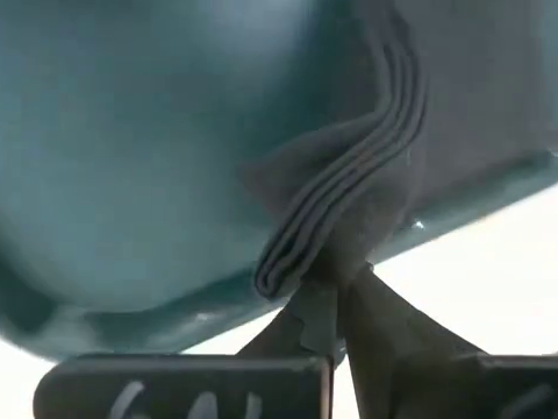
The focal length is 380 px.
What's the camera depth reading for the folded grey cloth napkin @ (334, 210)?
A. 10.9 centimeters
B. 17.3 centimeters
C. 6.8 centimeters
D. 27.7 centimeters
A. 10.9 centimeters
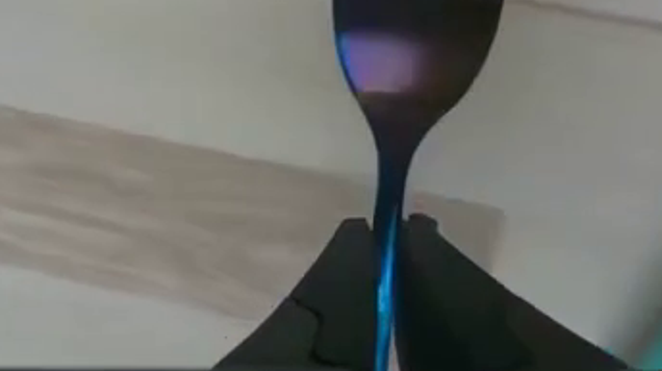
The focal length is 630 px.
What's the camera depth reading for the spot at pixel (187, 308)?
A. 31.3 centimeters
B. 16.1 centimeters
B. 16.1 centimeters
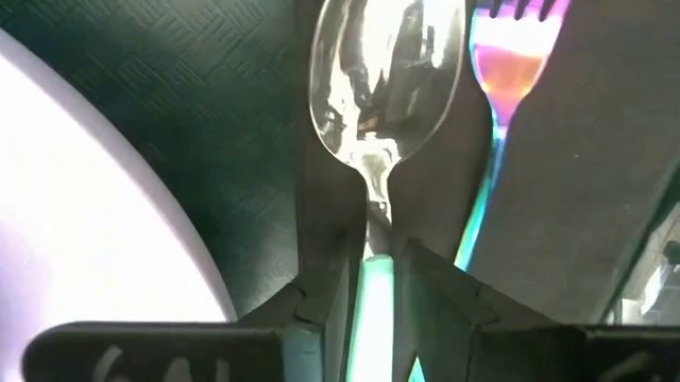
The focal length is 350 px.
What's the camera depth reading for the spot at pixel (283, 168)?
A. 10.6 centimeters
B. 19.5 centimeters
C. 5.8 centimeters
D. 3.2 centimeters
A. 10.6 centimeters
